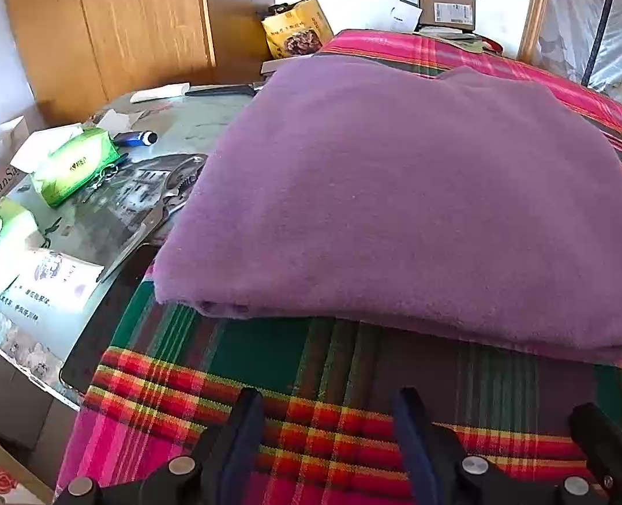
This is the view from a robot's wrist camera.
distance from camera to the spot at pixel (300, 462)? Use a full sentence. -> The range from the camera to the spot at pixel (300, 462) is 0.106 meters.
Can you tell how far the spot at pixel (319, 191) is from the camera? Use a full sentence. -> From the viewpoint of this photo, the spot at pixel (319, 191) is 0.127 meters away.
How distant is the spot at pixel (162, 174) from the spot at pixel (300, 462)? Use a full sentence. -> Measured point to point, the spot at pixel (300, 462) and the spot at pixel (162, 174) are 0.418 meters apart.
